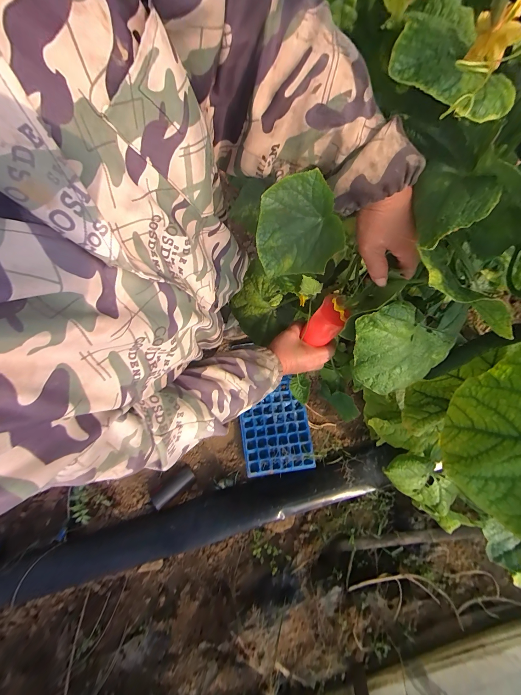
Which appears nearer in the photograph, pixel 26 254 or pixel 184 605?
pixel 26 254

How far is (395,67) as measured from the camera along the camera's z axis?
232 mm

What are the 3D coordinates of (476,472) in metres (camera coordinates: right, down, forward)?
(0.311, 0.179, 0.392)

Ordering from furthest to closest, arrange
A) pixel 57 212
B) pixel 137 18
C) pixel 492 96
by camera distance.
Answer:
pixel 492 96, pixel 137 18, pixel 57 212

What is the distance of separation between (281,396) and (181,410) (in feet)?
2.905

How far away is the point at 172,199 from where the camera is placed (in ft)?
0.751

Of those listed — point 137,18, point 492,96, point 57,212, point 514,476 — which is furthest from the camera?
point 514,476

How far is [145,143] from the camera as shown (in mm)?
190

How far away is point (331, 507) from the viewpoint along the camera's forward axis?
1115 mm

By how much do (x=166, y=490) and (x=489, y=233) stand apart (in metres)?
1.213

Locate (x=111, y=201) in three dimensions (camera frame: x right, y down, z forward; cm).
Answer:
(-10.0, -9.8, 18.3)

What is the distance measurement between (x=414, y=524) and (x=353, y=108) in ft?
4.105

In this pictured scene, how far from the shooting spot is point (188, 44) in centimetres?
21.0

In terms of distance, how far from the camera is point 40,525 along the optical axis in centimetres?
112.6

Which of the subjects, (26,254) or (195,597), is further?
(195,597)

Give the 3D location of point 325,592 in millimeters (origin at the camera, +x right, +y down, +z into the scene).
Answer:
(230, 865, 964)

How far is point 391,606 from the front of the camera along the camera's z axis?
95.3cm

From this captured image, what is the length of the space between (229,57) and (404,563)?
4.589 feet

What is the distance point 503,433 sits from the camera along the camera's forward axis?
0.391 meters

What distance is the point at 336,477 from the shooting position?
43.28 inches

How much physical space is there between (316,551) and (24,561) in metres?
1.080

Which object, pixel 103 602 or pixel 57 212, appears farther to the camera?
pixel 103 602

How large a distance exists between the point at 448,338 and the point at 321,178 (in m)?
0.304
